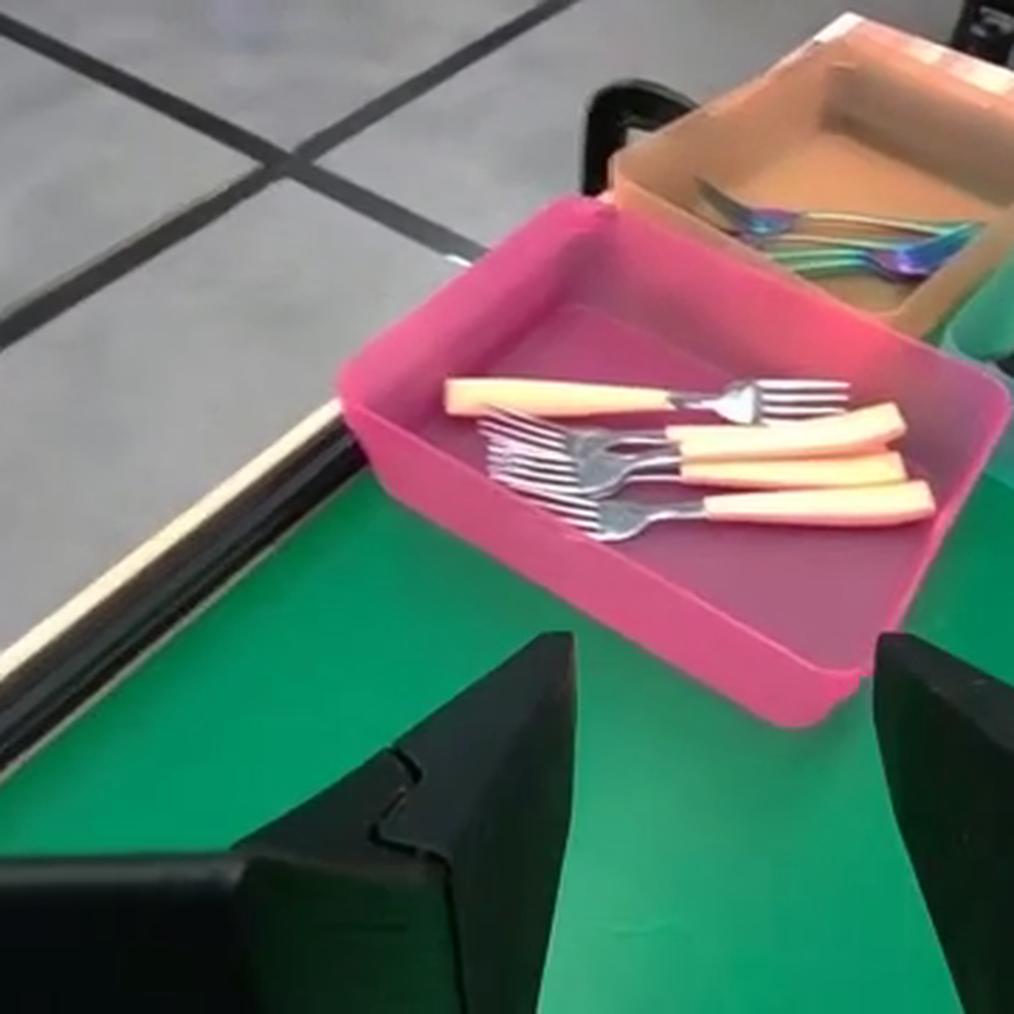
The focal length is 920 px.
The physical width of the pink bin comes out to 0.266 m.
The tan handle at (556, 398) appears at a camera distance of 0.462 m.
